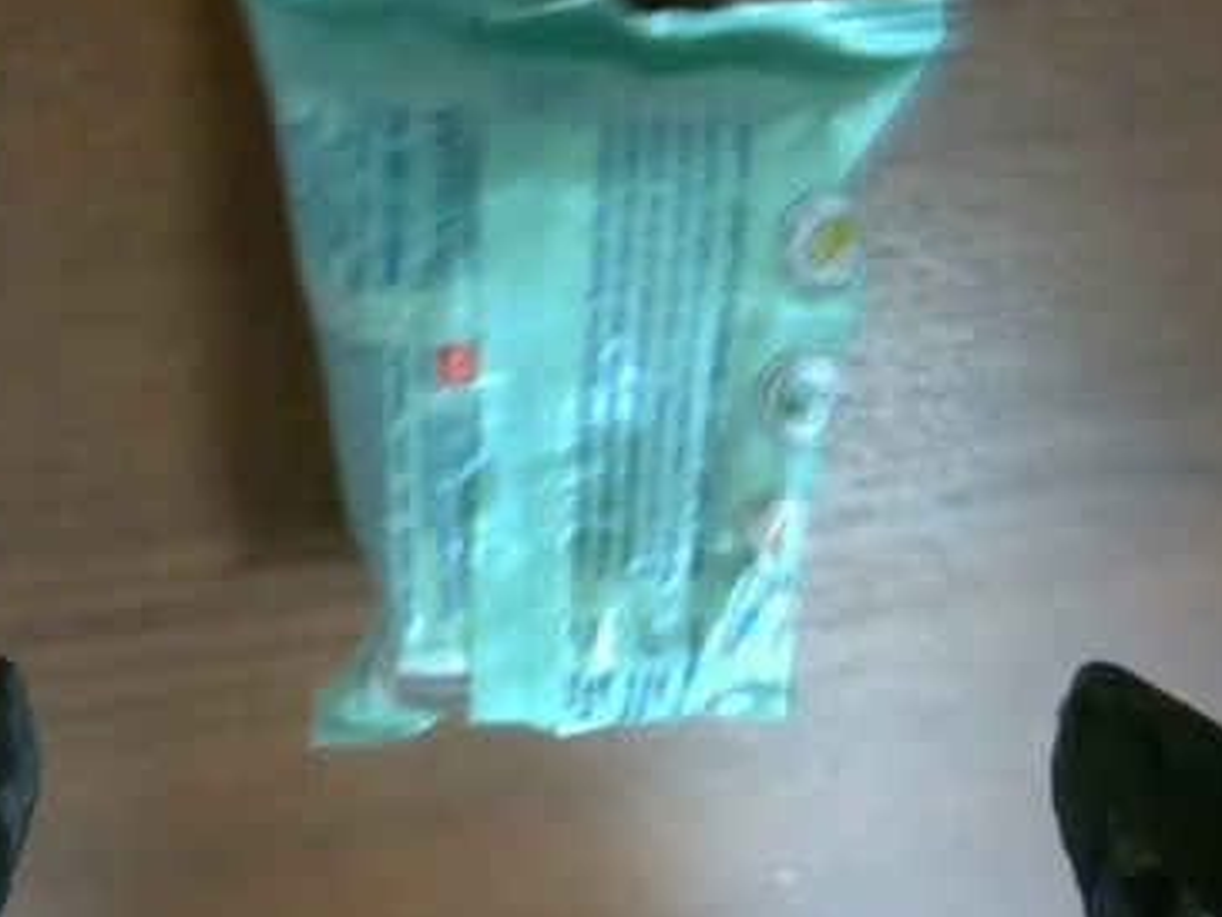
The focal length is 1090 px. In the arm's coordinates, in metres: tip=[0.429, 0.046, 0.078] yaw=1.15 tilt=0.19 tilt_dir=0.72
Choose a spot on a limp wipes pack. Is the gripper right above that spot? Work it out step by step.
Limp wipes pack: at (579, 159)
Spot straight below the gripper: (470, 421)
Gap right in the picture ~ 0.013 m
Gap up in the picture ~ 0.032 m
Picture right, in the arm's axes = (cos(yaw), sin(yaw)) = (cos(1.15), sin(1.15)) = (0.408, 0.913)
Picture up, in the arm's axes = (-sin(yaw), cos(yaw)) = (-0.913, 0.408)
Move = gap right * picture right + gap up * picture up = 0.013 * (0.408, 0.913) + 0.032 * (-0.913, 0.408) = (-0.024, 0.025) m
Target = tip + move = (0.429, 0.046) + (-0.024, 0.025) = (0.405, 0.071) m
Length of the move = sqrt((-0.024)**2 + 0.025**2) = 0.035 m
Lined up (within 0.02 m)? 0.035 >= 0.02, so no
